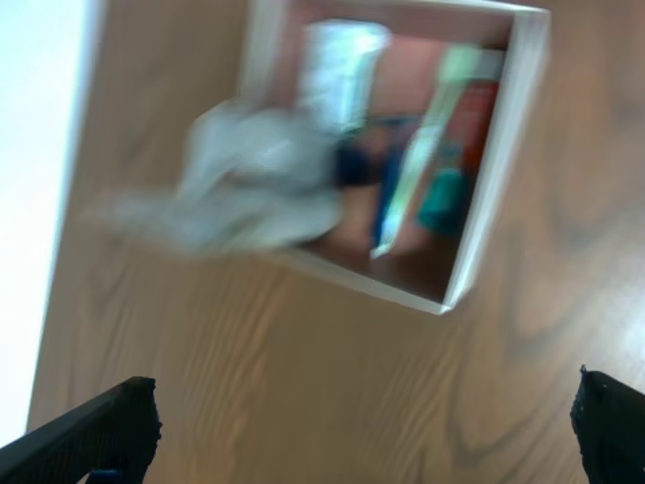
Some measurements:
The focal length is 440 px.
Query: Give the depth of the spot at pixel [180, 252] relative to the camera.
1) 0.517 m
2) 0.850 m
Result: 1
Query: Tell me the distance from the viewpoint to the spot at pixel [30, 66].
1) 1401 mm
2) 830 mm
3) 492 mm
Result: 3
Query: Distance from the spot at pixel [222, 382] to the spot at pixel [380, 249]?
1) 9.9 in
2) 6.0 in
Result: 1
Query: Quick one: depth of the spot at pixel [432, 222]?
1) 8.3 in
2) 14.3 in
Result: 2
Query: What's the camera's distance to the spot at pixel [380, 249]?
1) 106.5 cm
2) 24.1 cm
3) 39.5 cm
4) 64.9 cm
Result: 3
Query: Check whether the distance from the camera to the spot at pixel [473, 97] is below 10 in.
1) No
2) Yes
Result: 1
